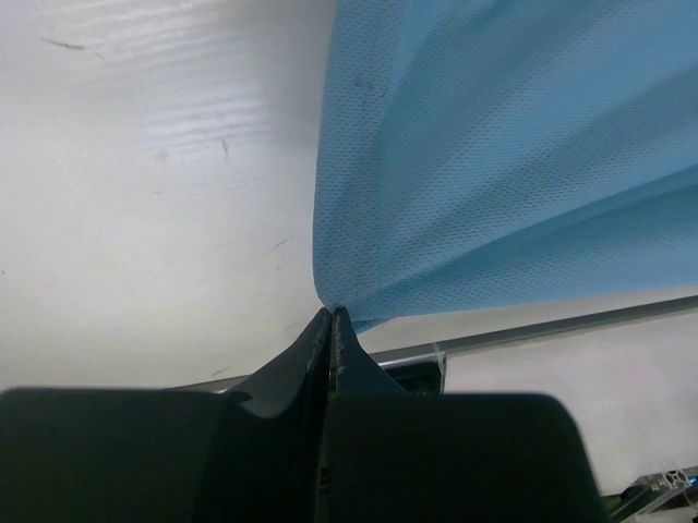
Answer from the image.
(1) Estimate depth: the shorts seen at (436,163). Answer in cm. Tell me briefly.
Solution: Around 17.4 cm.
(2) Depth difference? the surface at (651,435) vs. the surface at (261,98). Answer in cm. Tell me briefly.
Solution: Around 37.1 cm deeper.
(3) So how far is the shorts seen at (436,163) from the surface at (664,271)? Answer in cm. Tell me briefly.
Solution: Somewhere around 16.4 cm.
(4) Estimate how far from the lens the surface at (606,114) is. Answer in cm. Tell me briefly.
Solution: Close to 18.6 cm.
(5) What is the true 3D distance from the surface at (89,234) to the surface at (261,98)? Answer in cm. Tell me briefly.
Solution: Around 11.7 cm, point to point.
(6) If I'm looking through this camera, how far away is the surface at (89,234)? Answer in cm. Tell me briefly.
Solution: Its depth is about 21.9 cm.
